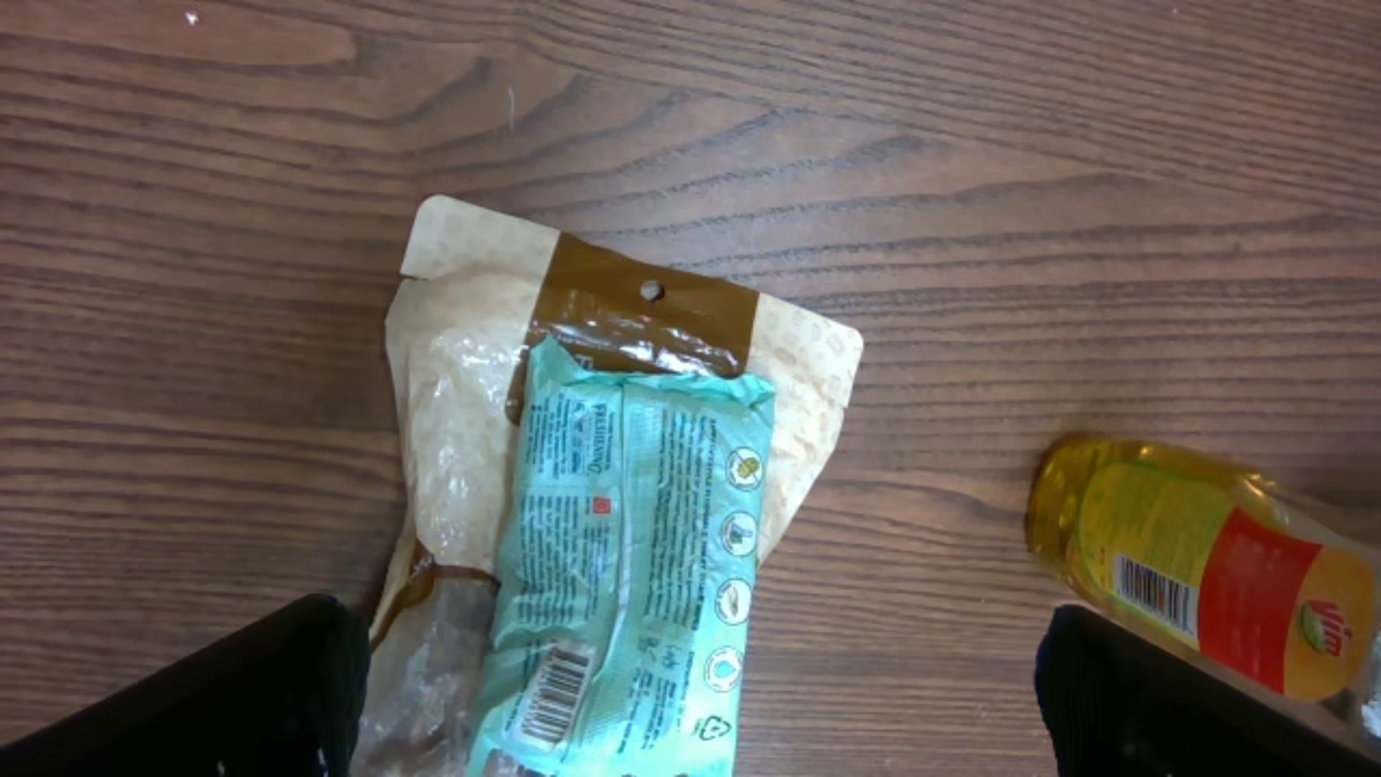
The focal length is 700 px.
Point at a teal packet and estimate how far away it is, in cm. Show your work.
Location: (639, 465)
Opposite edges: (498, 556), (750, 589)
Apparent size = sqrt((750 - 498)**2 + (589 - 556)**2) = 254 px
Actual size ~ 7.3 cm
Distance = focal length * actual size / apparent size = 700 * 7.3 / 254 = 20.1 cm
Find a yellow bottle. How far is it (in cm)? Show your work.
Location: (1172, 536)
Opposite edges: (1170, 637), (1244, 469)
Apparent size = sqrt((1244 - 1170)**2 + (637 - 469)**2) = 184 px
Actual size ~ 5.8 cm
Distance = focal length * actual size / apparent size = 700 * 5.8 / 184 = 22.1 cm
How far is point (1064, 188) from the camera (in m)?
0.256
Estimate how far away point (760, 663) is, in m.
0.263
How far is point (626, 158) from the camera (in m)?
0.228
